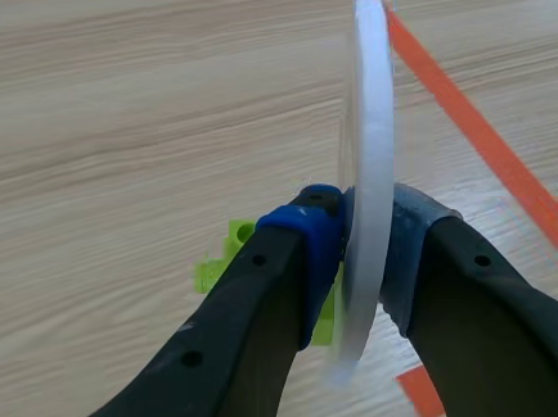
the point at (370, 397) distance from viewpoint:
19.5 centimeters
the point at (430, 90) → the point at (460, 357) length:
24.1 centimeters
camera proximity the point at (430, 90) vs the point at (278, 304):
the point at (278, 304)
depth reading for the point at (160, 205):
25.2 centimeters
